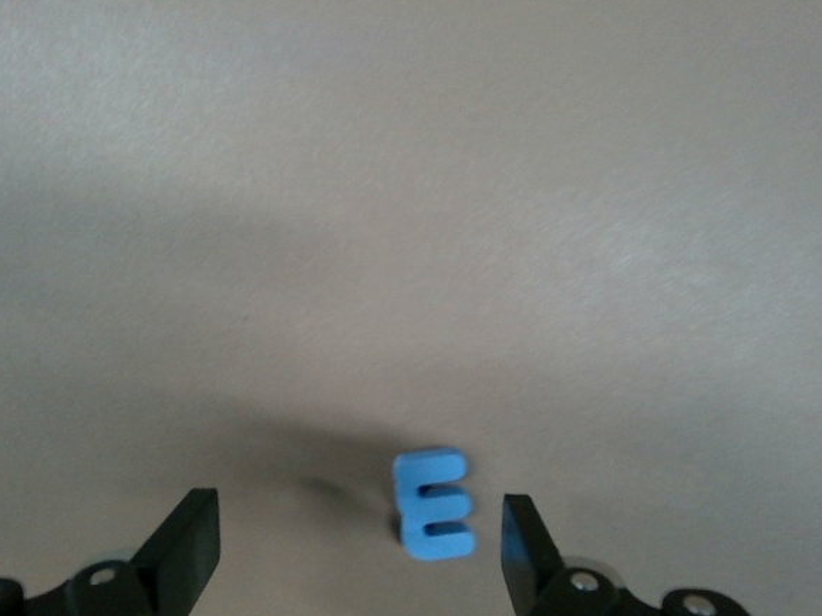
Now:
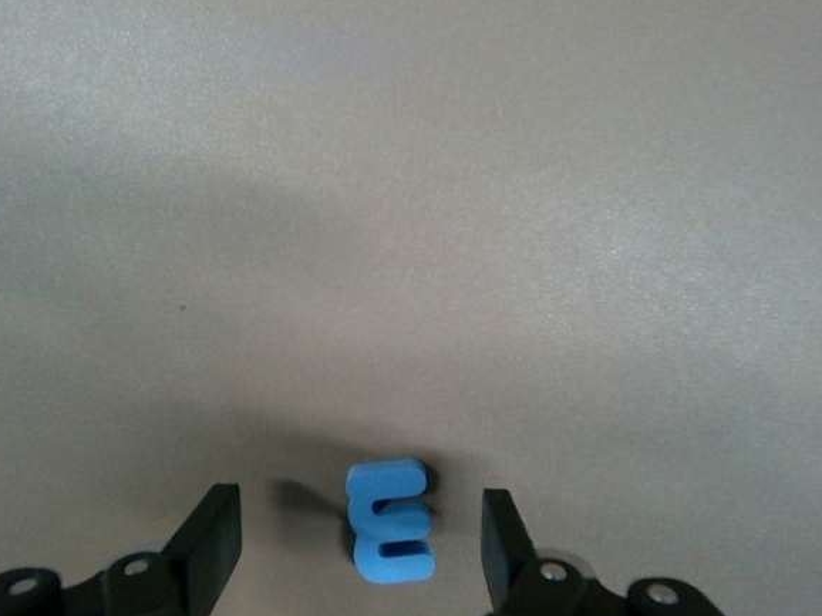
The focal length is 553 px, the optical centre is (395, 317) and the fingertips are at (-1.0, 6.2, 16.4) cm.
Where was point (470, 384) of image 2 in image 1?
[498, 380]
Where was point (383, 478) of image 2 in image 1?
[426, 465]
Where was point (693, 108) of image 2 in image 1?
[692, 128]
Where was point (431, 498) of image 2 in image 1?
[470, 482]
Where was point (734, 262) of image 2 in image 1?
[732, 265]
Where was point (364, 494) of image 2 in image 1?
[410, 479]
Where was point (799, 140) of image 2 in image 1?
[789, 153]
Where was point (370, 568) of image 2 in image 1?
[416, 546]
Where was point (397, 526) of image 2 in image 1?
[439, 508]
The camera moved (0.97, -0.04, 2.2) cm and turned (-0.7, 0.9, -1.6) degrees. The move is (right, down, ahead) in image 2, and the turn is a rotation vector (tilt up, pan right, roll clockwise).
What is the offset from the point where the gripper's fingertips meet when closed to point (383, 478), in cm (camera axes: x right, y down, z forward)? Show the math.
In image 1: (426, 465)
Lens distortion: small
Corrected for the turn = (426, 465) rotated by (0.7, -0.9, 1.6) degrees = (413, 458)
Shift in x = 413 - 383 = 30 px
Pixels from centre = 413 - 395 = 18 px
Depth = (focal length × move right - pixels from centre × move ahead) / shift = (553 × 0.97 - 18 × 2.2) / 30 = (536.41 - 39.6) / 30 = 496.81 / 30 = 16.6 cm
Right of the camera = (x - centre x) × depth / focal length = (383 - 395) × 16.6 / 553 = -0.4 cm
Down from the camera = (y - centre y) × depth / focal length = (478 - 317) × 16.6 / 553 = 4.8 cm
From the fingertips = (right, down, depth) - fingertips = (-0.4, 4.8, 16.6) - (-1.0, 6.2, 16.4) = (0.6, -1.4, 0.2) cm
Between the fingers? maybe
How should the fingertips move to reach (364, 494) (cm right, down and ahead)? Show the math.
In image 1: (410, 479)
Lens distortion: small
Corrected for the turn = (410, 479) rotated by (0.7, -0.9, 1.6) degrees = (397, 472)
Shift in x = 397 - 364 = 33 px
Pixels from centre = 397 - 395 = 2 px
Depth = (focal length × move right - pixels from centre × move ahead) / shift = (553 × 0.97 - 2 × 2.2) / 33 = (536.41 - 4.4) / 33 = 532.01 / 33 = 16.1 cm
Right of the camera = (x - centre x) × depth / focal length = (364 - 395) × 16.1 / 553 = -0.9 cm
Down from the camera = (y - centre y) × depth / focal length = (494 - 317) × 16.1 / 553 = 5.2 cm
From the fingertips = (right, down, depth) - fingertips = (-0.9, 5.2, 16.1) - (-1.0, 6.2, 16.4) = (0.1, -1.0, -0.3) cm
Between the fingers? maybe
